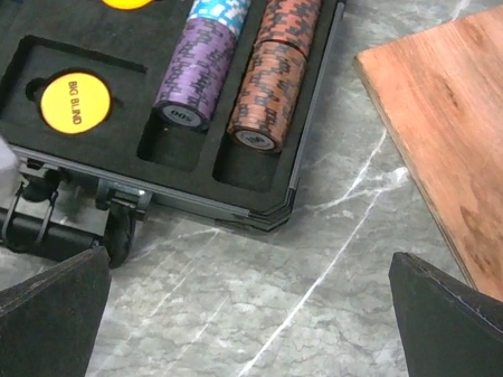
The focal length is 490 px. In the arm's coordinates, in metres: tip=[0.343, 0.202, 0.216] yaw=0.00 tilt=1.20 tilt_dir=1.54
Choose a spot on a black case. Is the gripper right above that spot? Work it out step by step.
Black case: at (140, 162)
Where the gripper would land: (242, 321)
Offset right in the picture ~ -0.068 m
Offset up in the picture ~ 0.095 m
Picture right, in the arm's axes = (cos(yaw), sin(yaw)) = (cos(0.00), sin(0.00)) = (1.000, 0.000)
Picture up, in the arm's axes = (-sin(yaw), cos(yaw)) = (0.000, 1.000)
Move = offset right * picture right + offset up * picture up = -0.068 * (1.000, 0.000) + 0.095 * (0.000, 1.000) = (-0.068, 0.095) m
Target = tip + move = (0.343, 0.202) + (-0.068, 0.095) = (0.275, 0.297) m
Length of the move = sqrt((-0.068)**2 + 0.095**2) = 0.117 m
Lined up (within 0.02 m)? 0.117 >= 0.02, so no
